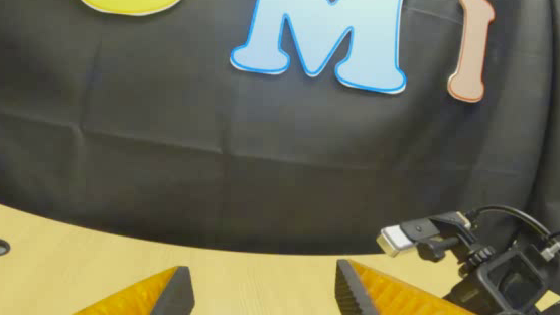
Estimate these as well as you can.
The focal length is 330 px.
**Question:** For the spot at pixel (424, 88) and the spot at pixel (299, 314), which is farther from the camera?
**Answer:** The spot at pixel (424, 88).

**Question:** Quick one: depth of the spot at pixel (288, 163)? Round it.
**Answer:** 74 cm.

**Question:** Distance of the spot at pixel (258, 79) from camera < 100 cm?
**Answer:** Yes.

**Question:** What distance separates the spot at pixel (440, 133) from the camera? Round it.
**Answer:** 79 cm.

